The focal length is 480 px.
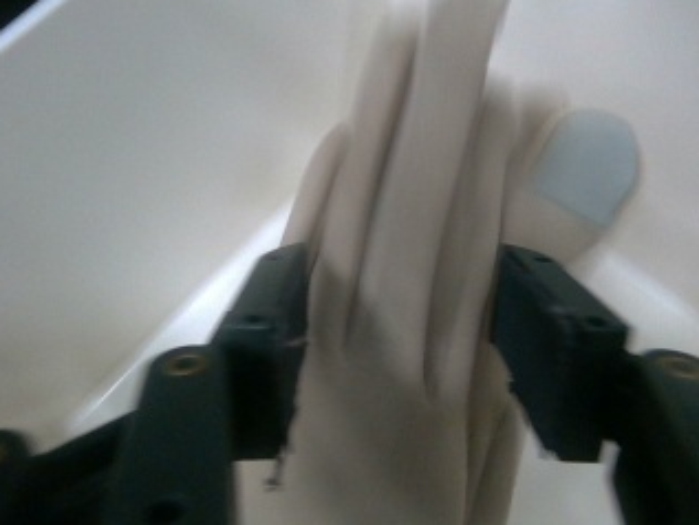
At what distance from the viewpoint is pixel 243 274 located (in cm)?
22.7

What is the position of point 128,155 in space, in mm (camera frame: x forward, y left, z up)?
(148, 68, 33)

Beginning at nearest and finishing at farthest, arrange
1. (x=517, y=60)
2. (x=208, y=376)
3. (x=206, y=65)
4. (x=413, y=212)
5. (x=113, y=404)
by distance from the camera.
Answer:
(x=208, y=376)
(x=413, y=212)
(x=206, y=65)
(x=517, y=60)
(x=113, y=404)

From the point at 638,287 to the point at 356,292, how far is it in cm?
14.2

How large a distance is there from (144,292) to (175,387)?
148mm

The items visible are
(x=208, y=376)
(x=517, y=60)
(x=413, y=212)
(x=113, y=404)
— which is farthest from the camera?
(x=113, y=404)

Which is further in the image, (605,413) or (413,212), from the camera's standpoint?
(413,212)

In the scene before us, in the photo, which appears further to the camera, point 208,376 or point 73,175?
point 73,175

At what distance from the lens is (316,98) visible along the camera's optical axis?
199 mm

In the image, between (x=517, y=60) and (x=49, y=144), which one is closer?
(x=49, y=144)

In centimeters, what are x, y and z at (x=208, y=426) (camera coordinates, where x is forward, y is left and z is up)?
(5.6, 1.7, -1.9)

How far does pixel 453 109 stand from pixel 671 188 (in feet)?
0.32

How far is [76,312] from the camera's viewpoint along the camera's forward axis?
176 mm

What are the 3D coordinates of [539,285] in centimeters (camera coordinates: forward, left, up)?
(8.5, -3.4, -0.4)

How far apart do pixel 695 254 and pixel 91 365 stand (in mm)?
244

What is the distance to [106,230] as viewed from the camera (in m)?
0.16

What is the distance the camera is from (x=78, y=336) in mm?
185

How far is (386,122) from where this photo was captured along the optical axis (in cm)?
12.7

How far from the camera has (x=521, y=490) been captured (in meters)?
0.19

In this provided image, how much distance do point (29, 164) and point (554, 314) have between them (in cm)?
13.2

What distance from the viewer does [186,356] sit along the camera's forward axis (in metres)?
0.07

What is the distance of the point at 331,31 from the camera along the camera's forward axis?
0.587ft

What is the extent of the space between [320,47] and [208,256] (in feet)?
0.33
